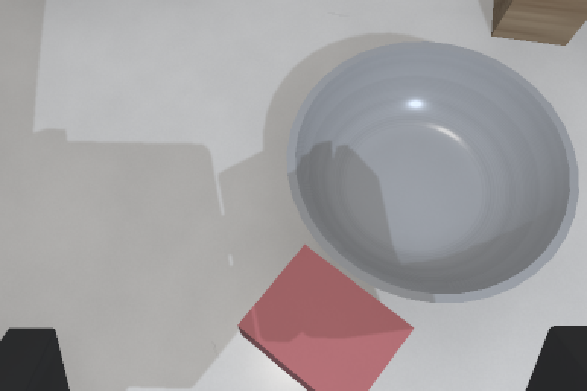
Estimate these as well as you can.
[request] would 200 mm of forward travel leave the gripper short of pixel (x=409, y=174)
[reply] No
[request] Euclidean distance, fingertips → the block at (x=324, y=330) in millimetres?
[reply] ~77 mm
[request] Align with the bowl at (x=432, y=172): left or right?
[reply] Right
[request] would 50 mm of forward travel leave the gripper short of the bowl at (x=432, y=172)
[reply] Yes
